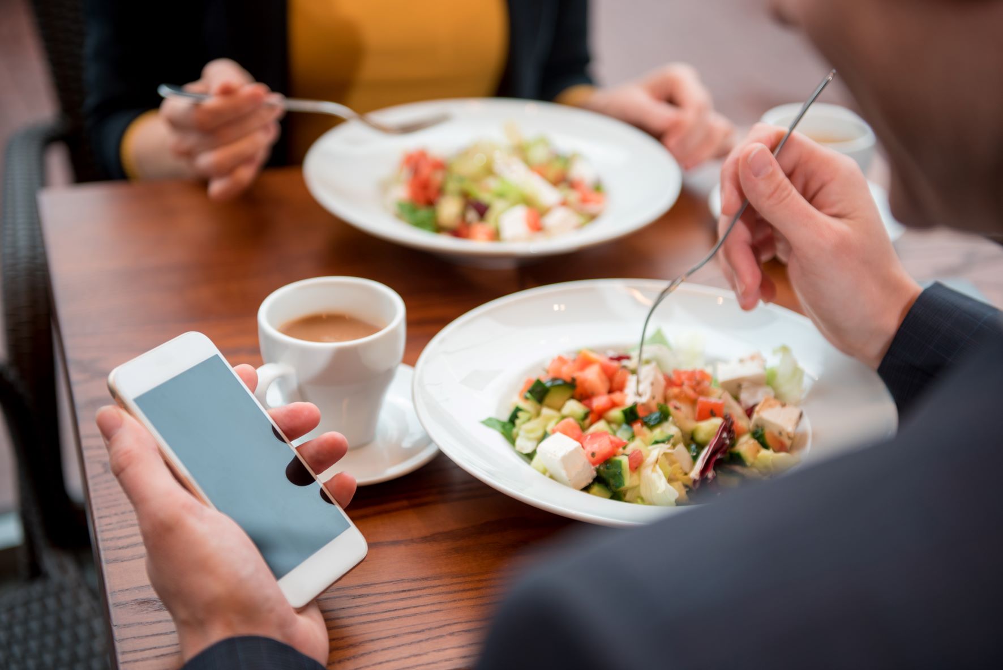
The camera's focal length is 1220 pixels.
I need to know: is the white saucer at pixel 875,193 nearer the camera than the smartphone at pixel 239,462 is? no
How far is the white coffee cup at pixel 333,363 from me, looking through this camera, in meters? 0.604
Check whether the distance from the camera to the white plate at pixel 615,319 is below 1.1m. yes
hey which is further back, the silver fork at pixel 728,230 or pixel 876,486 silver fork at pixel 728,230
What's the depth of pixel 454,357 in this frame, in meters? 0.660
